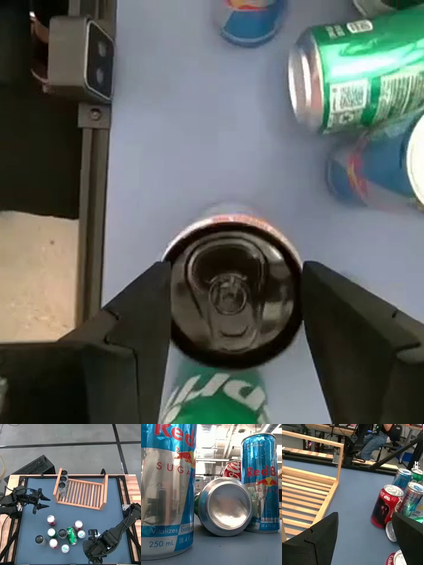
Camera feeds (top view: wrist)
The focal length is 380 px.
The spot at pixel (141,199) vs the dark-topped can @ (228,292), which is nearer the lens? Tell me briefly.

Closer: the dark-topped can @ (228,292)

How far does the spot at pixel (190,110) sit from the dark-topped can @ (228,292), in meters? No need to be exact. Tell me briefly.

About 0.18 m apart.

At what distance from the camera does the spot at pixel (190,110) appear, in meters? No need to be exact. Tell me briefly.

Around 0.27 m.

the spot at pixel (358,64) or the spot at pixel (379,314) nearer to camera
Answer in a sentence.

The spot at pixel (379,314) is closer to the camera.

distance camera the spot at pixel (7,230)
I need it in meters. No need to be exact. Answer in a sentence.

Its depth is about 1.05 m.

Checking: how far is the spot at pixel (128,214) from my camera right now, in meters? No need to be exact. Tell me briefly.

Roughly 0.28 m from the viewpoint.

